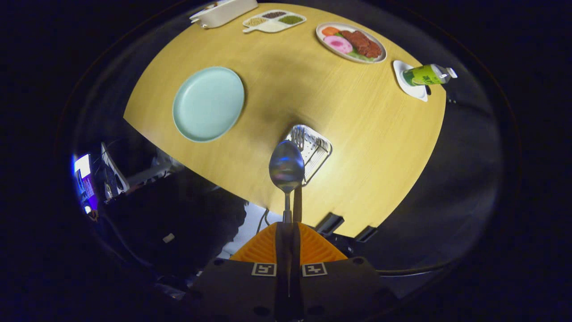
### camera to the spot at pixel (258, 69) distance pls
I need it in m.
0.26m

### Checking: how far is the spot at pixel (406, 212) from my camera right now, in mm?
336mm

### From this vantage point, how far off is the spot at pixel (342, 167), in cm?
32cm

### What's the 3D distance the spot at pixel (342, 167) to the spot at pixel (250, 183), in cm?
22cm

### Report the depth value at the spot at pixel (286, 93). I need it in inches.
11in

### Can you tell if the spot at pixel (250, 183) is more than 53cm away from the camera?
nope

